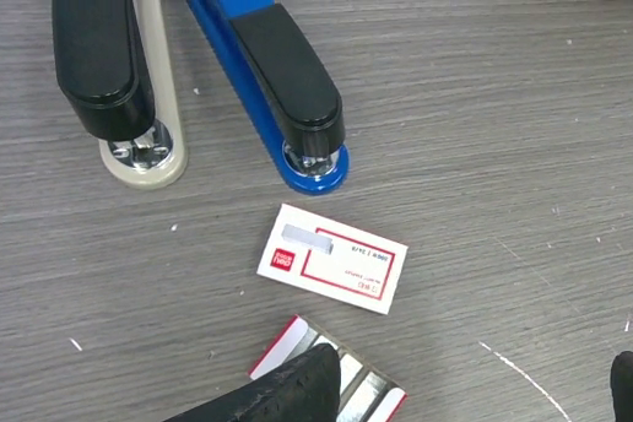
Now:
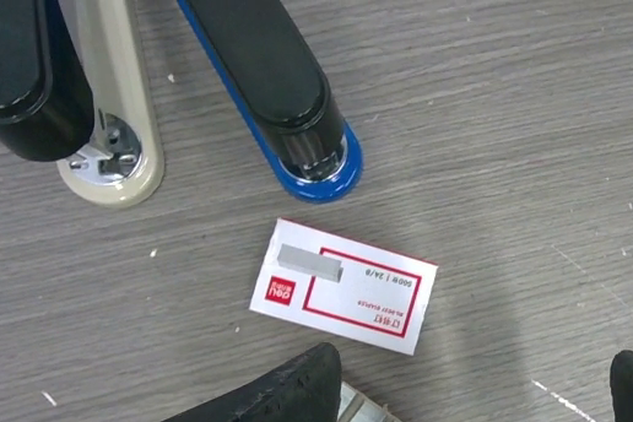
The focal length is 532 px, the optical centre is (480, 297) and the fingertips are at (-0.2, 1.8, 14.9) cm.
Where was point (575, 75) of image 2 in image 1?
[512, 111]
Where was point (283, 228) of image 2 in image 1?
[287, 211]
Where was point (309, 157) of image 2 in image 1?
[317, 153]
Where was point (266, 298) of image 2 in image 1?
[271, 265]
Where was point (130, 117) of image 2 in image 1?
[164, 118]
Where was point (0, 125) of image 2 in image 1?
[93, 111]
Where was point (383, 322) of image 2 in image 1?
[364, 287]
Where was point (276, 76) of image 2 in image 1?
[302, 90]
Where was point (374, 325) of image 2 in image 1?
[357, 290]
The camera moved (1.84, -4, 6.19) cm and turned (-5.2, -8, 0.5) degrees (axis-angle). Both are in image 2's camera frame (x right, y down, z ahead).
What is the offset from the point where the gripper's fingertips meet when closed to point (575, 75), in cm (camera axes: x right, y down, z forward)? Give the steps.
Same point in image 1: (512, 111)
Lens distortion: small
Corrected for the turn = (512, 111) rotated by (5.2, 8, -0.5) degrees = (588, 50)
Shift in y = 50 - 75 = -25 px
Pixels from centre = 50 - 297 = -247 px
Depth = (focal length * move down - pixels from centre * move ahead) / shift = (532 * (-4) - (-247) * 6.19) / (-25) = (-2128 - (-1528.93)) / (-25) = -599.07 / (-25) = 24.0 cm
Right of the camera = (x - centre x) * depth / focal length = (575 - 480) * 24.0 / 532 = 4.3 cm
Down from the camera = (y - centre y) * depth / focal length = (75 - 297) * 24.0 / 532 = -10.0 cm
From the fingertips = (right, down, depth) - fingertips = (4.3, -10.0, 24.0) - (-0.2, 1.8, 14.9) = (4.5, -11.8, 9.1) cm
Would the fingertips close on that exact spot? no
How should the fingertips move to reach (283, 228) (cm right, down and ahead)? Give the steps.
Same point in image 1: (287, 211)
Lens distortion: small
Corrected for the turn = (287, 211) rotated by (5.2, 8, -0.5) degrees = (364, 166)
Shift in x = 364 - 283 = 81 px
Pixels from centre = 364 - 480 = -116 px
Depth = (focal length * move right - pixels from centre * move ahead) / shift = (532 * 1.84 - (-116) * 6.19) / 81 = (978.88 - (-718.04)) / 81 = 1696.92 / 81 = 20.9 cm
Right of the camera = (x - centre x) * depth / focal length = (283 - 480) * 20.9 / 532 = -7.7 cm
Down from the camera = (y - centre y) * depth / focal length = (228 - 297) * 20.9 / 532 = -2.7 cm
From the fingertips = (right, down, depth) - fingertips = (-7.7, -2.7, 20.9) - (-0.2, 1.8, 14.9) = (-7.5, -4.5, 6.0) cm
Would the fingertips close on that exact spot? no
